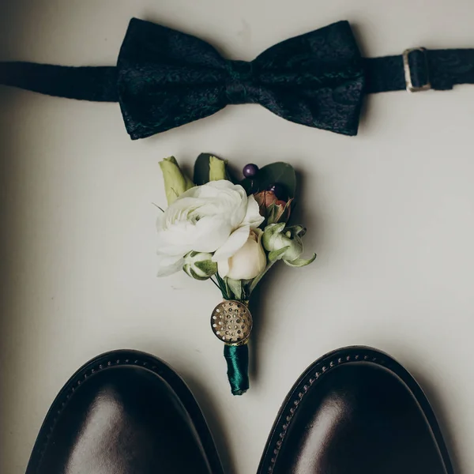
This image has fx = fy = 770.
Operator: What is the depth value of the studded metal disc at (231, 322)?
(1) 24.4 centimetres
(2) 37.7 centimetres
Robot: 2
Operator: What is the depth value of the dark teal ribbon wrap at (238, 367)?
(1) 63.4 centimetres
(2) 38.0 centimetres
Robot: 2
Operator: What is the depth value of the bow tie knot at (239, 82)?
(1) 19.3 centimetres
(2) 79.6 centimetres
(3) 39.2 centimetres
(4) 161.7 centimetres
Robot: 3
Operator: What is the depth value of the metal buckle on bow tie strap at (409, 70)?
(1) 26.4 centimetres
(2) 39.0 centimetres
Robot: 2
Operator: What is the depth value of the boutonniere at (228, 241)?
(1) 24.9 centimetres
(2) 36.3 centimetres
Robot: 2
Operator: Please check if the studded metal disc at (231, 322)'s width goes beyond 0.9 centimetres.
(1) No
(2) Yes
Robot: 2
